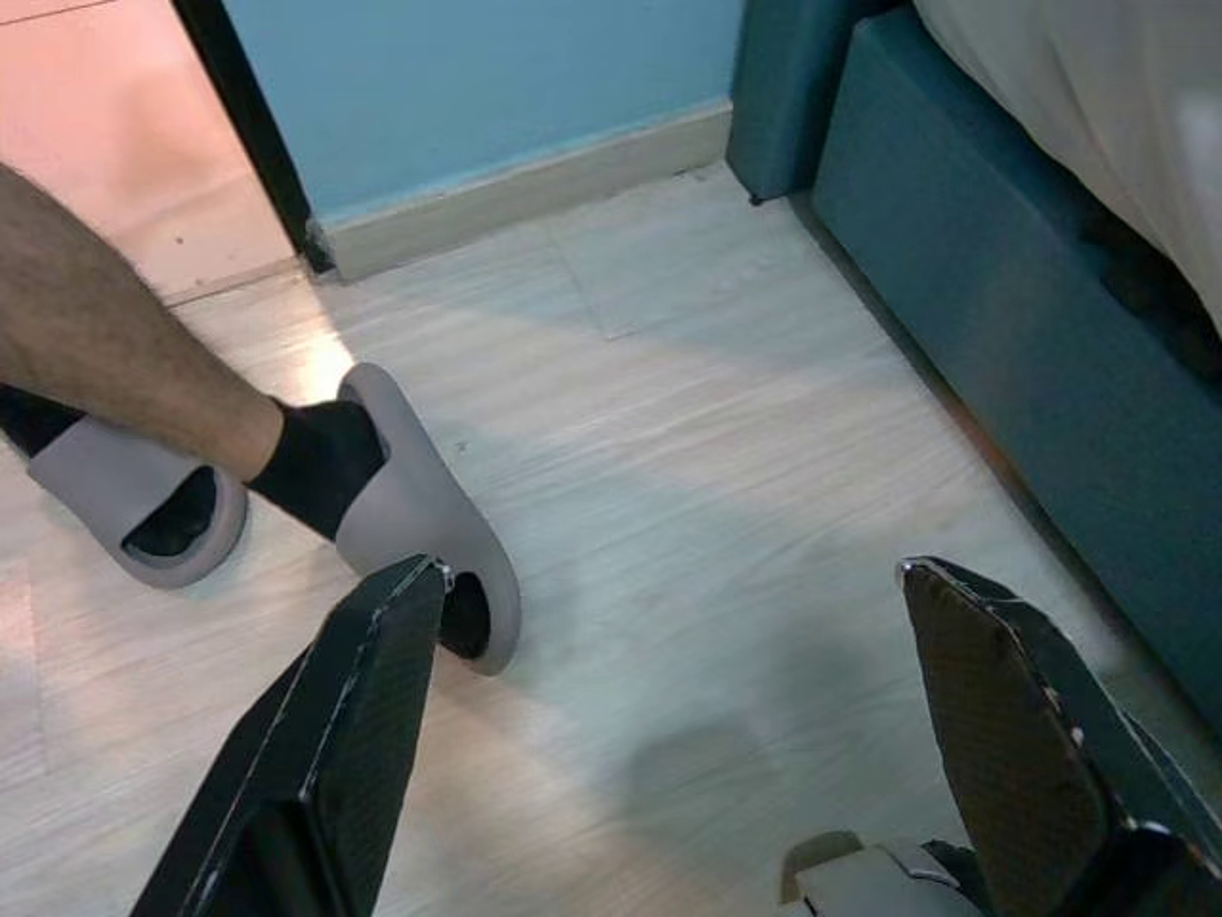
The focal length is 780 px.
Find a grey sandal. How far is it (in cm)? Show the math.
Position in the image: (413, 511)
Endpoints: (353, 567), (465, 494)
Apparent span = √((465 - 353)² + (567 - 494)²) = 134 px
True span ≈ 9.3 cm
Depth = focal length · true span / apparent span = 780 · 9.3 / 134 = 54.1 cm
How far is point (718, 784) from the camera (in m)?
0.56
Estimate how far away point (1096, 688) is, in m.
0.08
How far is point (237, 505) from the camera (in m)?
0.64
